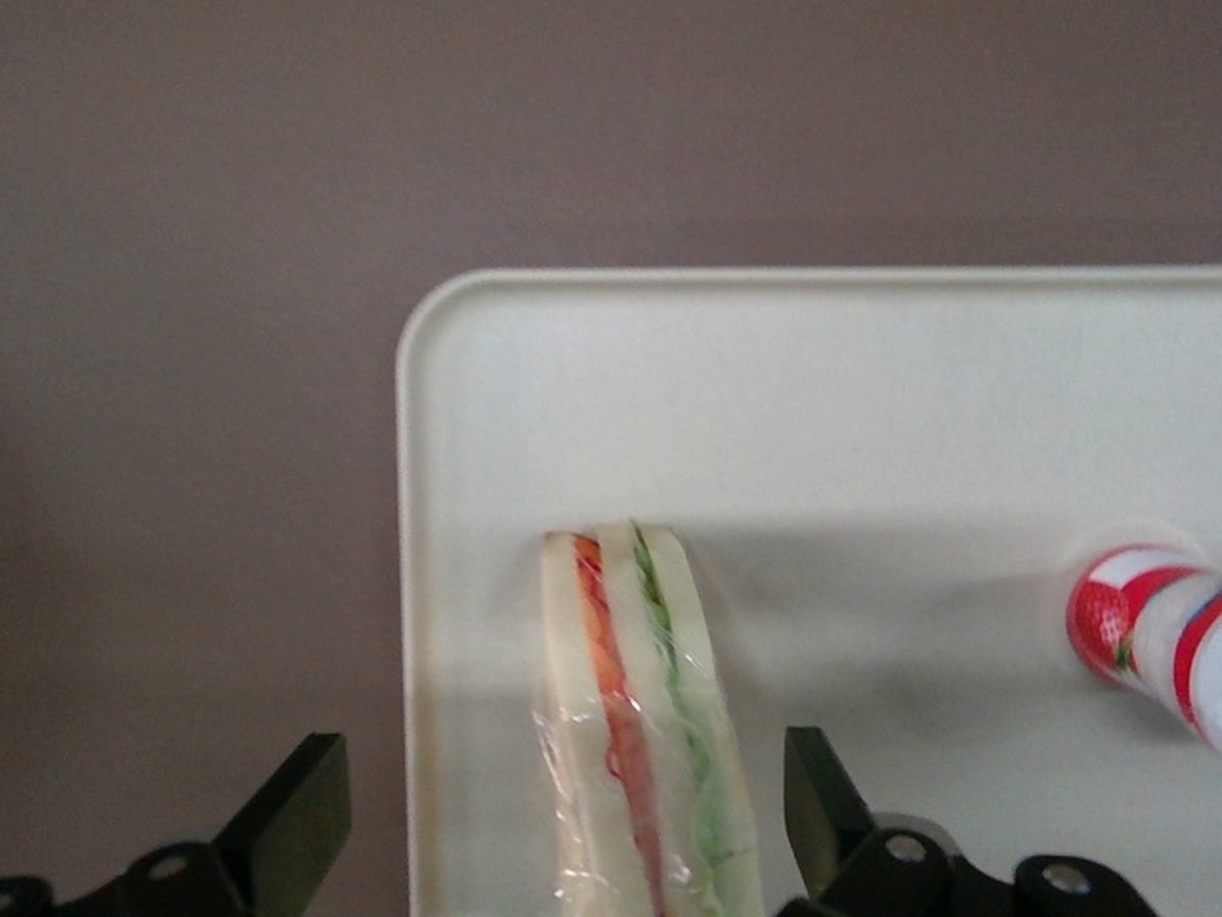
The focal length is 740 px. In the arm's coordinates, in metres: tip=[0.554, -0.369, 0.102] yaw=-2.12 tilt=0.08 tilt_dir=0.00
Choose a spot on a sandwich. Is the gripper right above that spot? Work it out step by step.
Sandwich: at (642, 738)
Going straight down, the gripper lands at: (580, 640)
Offset right in the picture ≈ 0.017 m
Offset up in the picture ≈ -0.019 m
Picture right, in the arm's axes = (cos(yaw), sin(yaw)) = (cos(-2.12), sin(-2.12)) = (-0.522, -0.853)
Picture up, in the arm's axes = (-sin(yaw), cos(yaw)) = (0.853, -0.522)
Move = offset right * picture right + offset up * picture up = 0.017 * (-0.522, -0.853) + (-0.019) * (0.853, -0.522) = (-0.025, -0.005) m
Target = tip + move = (0.554, -0.369) + (-0.025, -0.005) = (0.529, -0.374) m
Length of the move = sqrt((-0.025)^2 + (-0.005)^2) = 0.025 m
Lined up (within 0.02 m)? 0.025 >= 0.02, so no
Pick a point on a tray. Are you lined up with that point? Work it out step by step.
Tray: at (915, 428)
Going straight down, the gripper lands at: (580, 640)
Offset right in the picture ≈ 0.112 m
Offset up in the picture ≈ 0.055 m
Picture right, in the arm's axes = (cos(yaw), sin(yaw)) = (cos(-2.12), sin(-2.12)) = (-0.522, -0.853)
Picture up, in the arm's axes = (-sin(yaw), cos(yaw)) = (0.853, -0.522)
Move = offset right * picture right + offset up * picture up = 0.112 * (-0.522, -0.853) + 0.055 * (0.853, -0.522) = (-0.012, -0.124) m
Target = tip + move = (0.554, -0.369) + (-0.012, -0.124) = (0.542, -0.493) m
Length of the move = sqrt((-0.012)^2 + (-0.124)^2) = 0.125 m
Lined up (within 0.02 m)? 0.125 >= 0.02, so no
